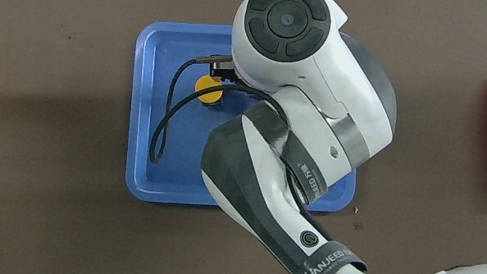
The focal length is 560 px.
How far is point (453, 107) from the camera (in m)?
0.850
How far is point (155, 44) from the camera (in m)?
0.852
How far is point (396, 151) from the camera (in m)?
0.845
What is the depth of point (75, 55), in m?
0.866
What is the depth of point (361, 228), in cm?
83.5
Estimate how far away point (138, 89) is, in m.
0.833
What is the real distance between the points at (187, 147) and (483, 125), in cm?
44.8
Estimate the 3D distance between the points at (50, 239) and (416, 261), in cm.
54.3
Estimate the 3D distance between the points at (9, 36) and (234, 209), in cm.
56.0
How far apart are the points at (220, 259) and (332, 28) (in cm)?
49.9
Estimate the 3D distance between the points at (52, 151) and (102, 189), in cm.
9.4
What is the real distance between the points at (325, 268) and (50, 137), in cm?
57.1
